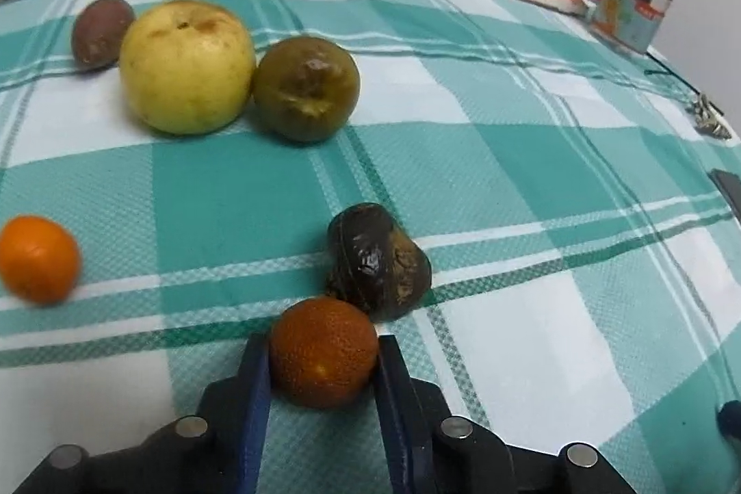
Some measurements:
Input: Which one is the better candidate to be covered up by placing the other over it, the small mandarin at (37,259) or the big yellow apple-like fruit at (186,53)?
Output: The small mandarin.
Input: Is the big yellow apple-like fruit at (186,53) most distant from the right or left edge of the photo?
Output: Right.
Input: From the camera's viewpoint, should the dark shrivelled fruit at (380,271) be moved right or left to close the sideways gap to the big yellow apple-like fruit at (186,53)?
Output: Left.
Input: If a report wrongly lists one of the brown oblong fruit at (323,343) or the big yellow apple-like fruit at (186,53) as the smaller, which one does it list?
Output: The big yellow apple-like fruit.
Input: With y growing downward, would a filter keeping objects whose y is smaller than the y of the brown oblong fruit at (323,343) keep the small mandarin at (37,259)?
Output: Yes.
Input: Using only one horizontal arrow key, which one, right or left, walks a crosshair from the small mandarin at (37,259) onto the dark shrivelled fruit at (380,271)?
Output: Right.
